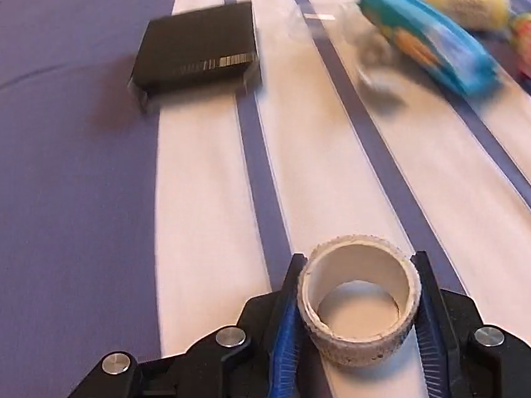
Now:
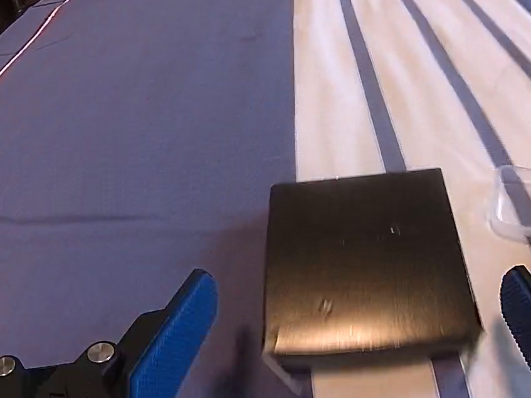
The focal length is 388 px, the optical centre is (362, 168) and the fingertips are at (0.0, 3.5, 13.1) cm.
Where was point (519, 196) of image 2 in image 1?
[313, 22]
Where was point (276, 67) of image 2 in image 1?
out of view
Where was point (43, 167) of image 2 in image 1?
out of view
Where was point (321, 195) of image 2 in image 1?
[175, 20]
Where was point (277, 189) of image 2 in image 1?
[151, 24]
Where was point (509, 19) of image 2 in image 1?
out of view
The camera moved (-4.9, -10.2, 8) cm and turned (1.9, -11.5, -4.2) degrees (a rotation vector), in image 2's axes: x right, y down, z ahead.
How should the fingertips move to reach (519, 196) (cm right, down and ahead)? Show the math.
In image 1: (313, 22)
Lens distortion: too large to triangulate
Depth by eye ≈ 17.0 cm
Right of the camera ≈ 7.3 cm
Down from the camera ≈ 1.3 cm
From the fingertips = (right, down, depth) − fingertips = (7.3, 1.3, 17.0) − (0.0, 3.5, 13.1) = (7.3, -2.2, 3.9) cm
If I closed now, would that point be between the fingertips? no
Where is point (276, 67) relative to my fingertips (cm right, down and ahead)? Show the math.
In image 1: out of view, so can't triangulate
Depth by eye ≈ 25.4 cm
Right of the camera ≈ -5.8 cm
Down from the camera ≈ -6.9 cm
From the fingertips = (right, down, depth) − fingertips = (-5.8, -6.9, 25.4) − (0.0, 3.5, 13.1) = (-5.8, -10.4, 12.3) cm
If I closed now, would that point be between the fingertips? no
